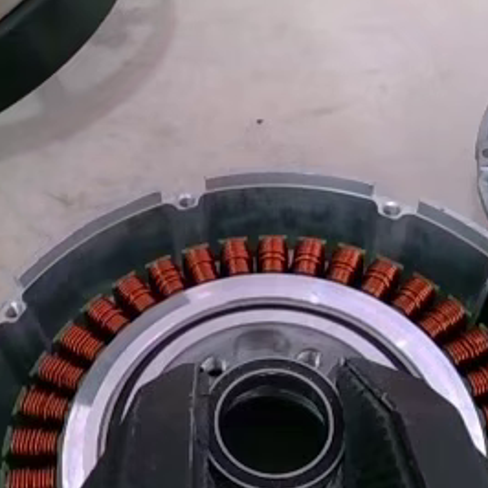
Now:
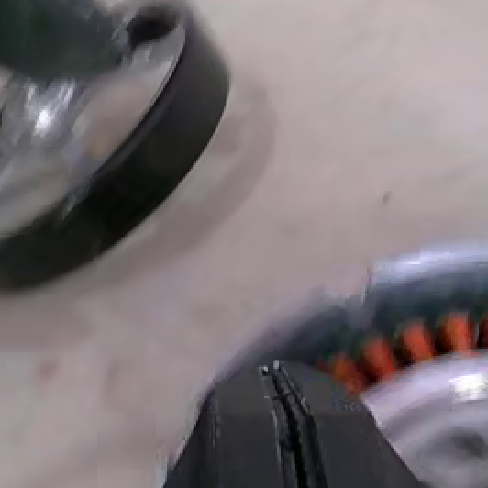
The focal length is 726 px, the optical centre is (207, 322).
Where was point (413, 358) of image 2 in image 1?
[230, 272]
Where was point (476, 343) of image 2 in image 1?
[287, 268]
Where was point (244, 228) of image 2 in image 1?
[120, 127]
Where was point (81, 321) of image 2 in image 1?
out of view
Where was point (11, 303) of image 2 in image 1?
out of view
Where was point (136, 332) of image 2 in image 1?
out of view
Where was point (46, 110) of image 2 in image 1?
out of view
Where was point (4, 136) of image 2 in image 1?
out of view
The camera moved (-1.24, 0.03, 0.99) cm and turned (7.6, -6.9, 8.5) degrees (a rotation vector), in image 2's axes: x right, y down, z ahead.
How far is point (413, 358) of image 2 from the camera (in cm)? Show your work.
In image 1: (230, 272)
Lens distortion: small
Corrected for the turn = (230, 272) rotated by (-7.6, 6.9, -8.5) degrees = (317, 359)
Disparity in x = 317 − 413 = -96 px
Pixels from centre = 317 − 207 = 110 px
Depth = (focal length × move right − pixels from centre × move ahead) ÷ disparity = (726 × (-1.24) − 110 × 0.99) ÷ (-96) = (-900.24 − 108.9) ÷ (-96) = -1009.14 ÷ (-96) = 10.5 cm
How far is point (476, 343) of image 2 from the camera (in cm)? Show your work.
In image 1: (287, 268)
Lens distortion: small
Corrected for the turn = (287, 268) rotated by (-7.6, 6.9, -8.5) degrees = (375, 346)
Disparity in x = 375 − 476 = -101 px
Pixels from centre = 375 − 207 = 168 px
Depth = (focal length × move right − pixels from centre × move ahead) ÷ disparity = (726 × (-1.24) − 168 × 0.99) ÷ (-101) = (-900.24 − 166.32) ÷ (-101) = -1066.56 ÷ (-101) = 10.6 cm
